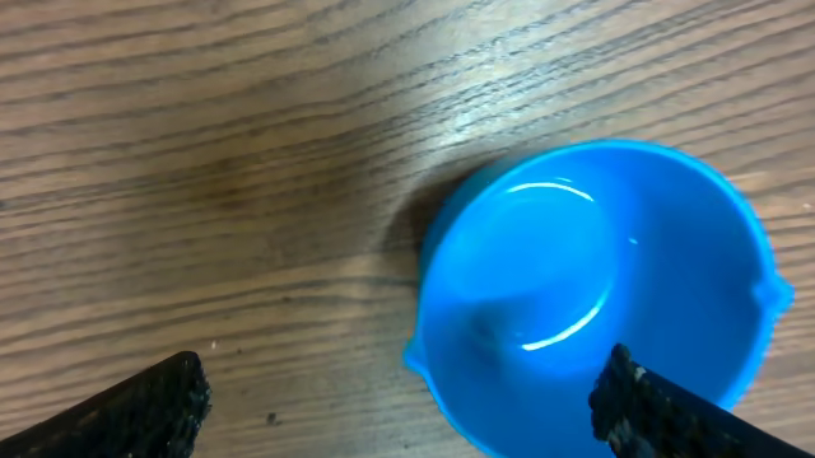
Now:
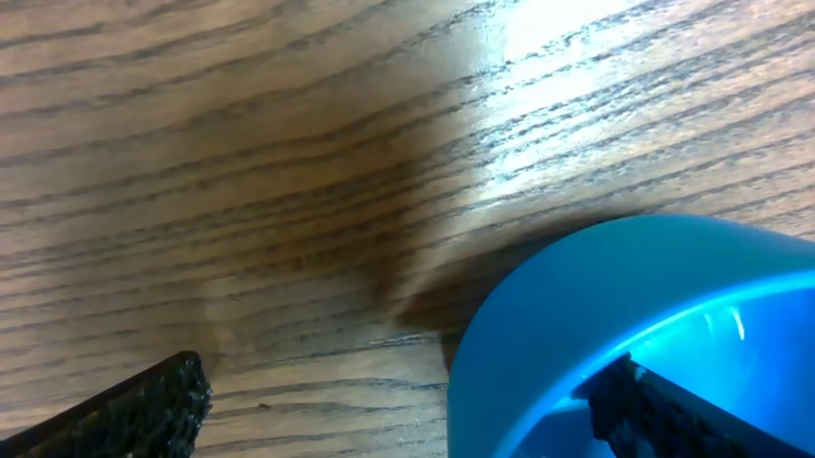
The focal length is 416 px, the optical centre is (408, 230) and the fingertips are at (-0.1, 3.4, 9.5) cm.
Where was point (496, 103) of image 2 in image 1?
[448, 81]
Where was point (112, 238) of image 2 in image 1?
[185, 172]
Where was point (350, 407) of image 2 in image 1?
[350, 299]
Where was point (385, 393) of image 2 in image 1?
[375, 288]
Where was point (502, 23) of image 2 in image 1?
[452, 30]
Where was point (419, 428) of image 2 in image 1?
[399, 316]
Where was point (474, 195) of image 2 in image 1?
[436, 142]
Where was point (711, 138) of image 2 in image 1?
[587, 106]
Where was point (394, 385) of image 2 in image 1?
[382, 281]
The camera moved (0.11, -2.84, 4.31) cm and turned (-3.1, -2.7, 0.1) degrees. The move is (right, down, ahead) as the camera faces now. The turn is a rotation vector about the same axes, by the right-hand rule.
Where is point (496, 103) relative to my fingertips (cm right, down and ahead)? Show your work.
In image 1: (448, 81)
Lens distortion: small
Corrected for the turn = (448, 81) rotated by (3.1, 2.7, -0.1) degrees = (469, 54)
Shift in y = 54 − 103 = -49 px
Pixels from centre = 54 − 230 = -176 px
Depth = (focal length × move down − pixels from centre × move ahead) ÷ shift = (416 × (-2.84) − (-176) × 4.31) ÷ (-49) = (-1181.44 − (-758.56)) ÷ (-49) = -422.88 ÷ (-49) = 8.6 cm
Right of the camera = (x − centre x) × depth ÷ focal length = (496 − 408) × 8.6 ÷ 416 = 1.8 cm
Down from the camera = (y − centre y) × depth ÷ focal length = (103 − 230) × 8.6 ÷ 416 = -2.6 cm
Offset = (right, down, depth) − fingertips = (1.8, -2.6, 8.6) − (-0.1, 3.4, 9.5) = (1.9, -6.0, -0.9) cm
Would the fingertips close on that exact spot? no
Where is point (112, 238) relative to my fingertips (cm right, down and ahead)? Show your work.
In image 1: (185, 172)
Lens distortion: small
Corrected for the turn = (185, 172) rotated by (3.1, 2.7, -0.1) degrees = (208, 151)
Shift in x = 208 − 112 = 96 px
Pixels from centre = 208 − 408 = -200 px
Depth = (focal length × move right − pixels from centre × move ahead) ÷ shift = (416 × 0.11 − (-200) × 4.31) ÷ 96 = (45.76 − (-862)) ÷ 96 = 907.76 ÷ 96 = 9.5 cm
Right of the camera = (x − centre x) × depth ÷ focal length = (112 − 408) × 9.5 ÷ 416 = -6.8 cm
Down from the camera = (y − centre y) × depth ÷ focal length = (238 − 230) × 9.5 ÷ 416 = 0.2 cm
Offset = (right, down, depth) − fingertips = (-6.8, 0.2, 9.5) − (-0.1, 3.4, 9.5) = (-6.7, -3.2, 0.0) cm
Would the fingertips close on that exact spot? no
